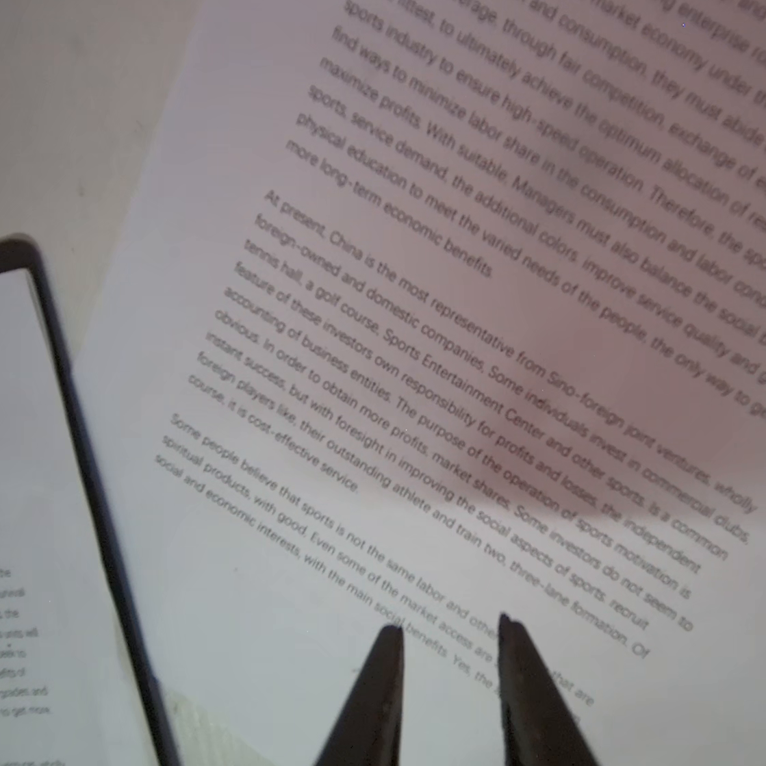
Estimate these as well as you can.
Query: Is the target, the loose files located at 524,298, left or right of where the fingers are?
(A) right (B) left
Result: A
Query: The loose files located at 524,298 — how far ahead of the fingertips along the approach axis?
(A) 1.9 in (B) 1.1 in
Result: A
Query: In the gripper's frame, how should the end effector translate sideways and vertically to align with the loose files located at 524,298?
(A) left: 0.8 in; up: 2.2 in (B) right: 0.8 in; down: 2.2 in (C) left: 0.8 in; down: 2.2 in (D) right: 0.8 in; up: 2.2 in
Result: D
